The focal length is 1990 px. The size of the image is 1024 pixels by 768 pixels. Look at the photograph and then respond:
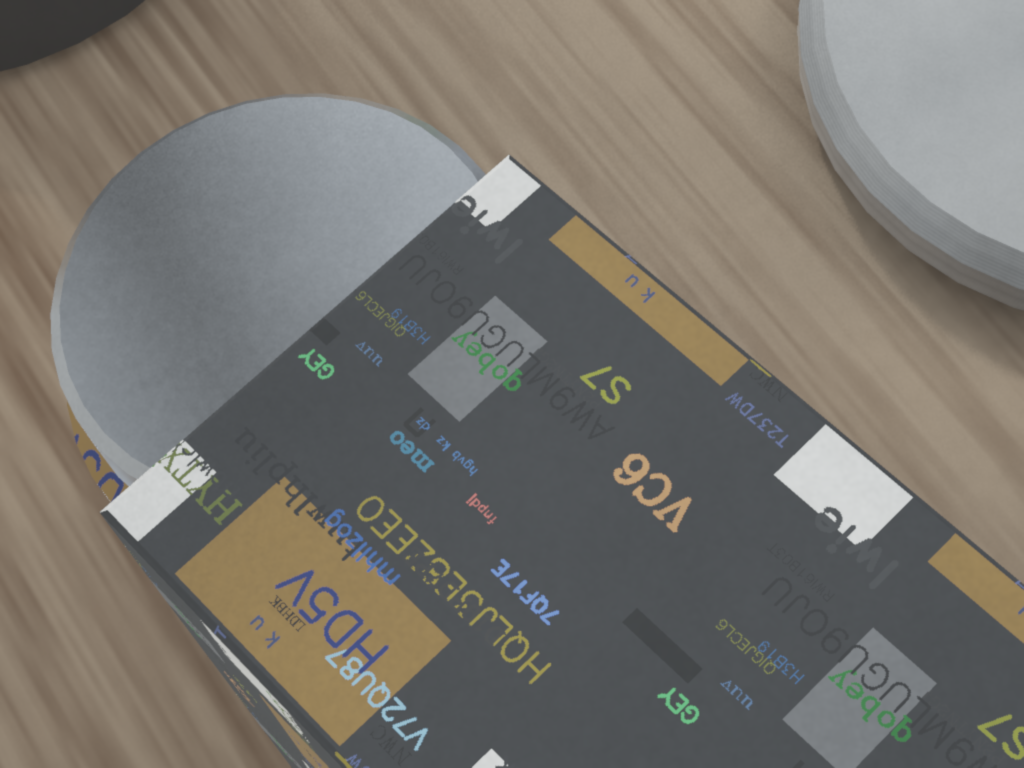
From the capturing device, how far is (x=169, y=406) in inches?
11.56

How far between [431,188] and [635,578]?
114 millimetres

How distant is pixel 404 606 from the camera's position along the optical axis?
208 millimetres

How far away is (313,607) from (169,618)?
19.1cm

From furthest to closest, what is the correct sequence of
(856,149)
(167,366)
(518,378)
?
(856,149) > (167,366) > (518,378)

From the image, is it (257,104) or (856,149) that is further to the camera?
(856,149)

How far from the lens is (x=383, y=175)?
0.308m

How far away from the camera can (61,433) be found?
0.413 meters

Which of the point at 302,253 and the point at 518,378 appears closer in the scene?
the point at 518,378

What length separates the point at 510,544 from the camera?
21.0cm

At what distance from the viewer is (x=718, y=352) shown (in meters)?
0.217

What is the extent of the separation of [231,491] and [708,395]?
53mm

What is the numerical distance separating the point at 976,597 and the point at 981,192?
0.208 metres

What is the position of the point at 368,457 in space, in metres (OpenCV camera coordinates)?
(-0.016, 0.008, 0.216)

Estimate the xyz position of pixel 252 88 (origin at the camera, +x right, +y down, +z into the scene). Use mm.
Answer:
(-58, -66, 446)

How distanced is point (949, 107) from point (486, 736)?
24.2 centimetres

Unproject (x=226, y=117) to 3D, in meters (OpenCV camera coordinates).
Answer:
(-0.045, -0.042, 0.315)

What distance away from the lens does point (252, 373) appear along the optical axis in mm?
295

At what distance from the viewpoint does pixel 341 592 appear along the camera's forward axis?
20.9 cm

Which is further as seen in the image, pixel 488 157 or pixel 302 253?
pixel 488 157

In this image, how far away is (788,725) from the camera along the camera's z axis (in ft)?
0.651

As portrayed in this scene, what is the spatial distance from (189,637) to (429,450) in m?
0.188

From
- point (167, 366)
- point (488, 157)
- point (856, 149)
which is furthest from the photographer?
point (488, 157)
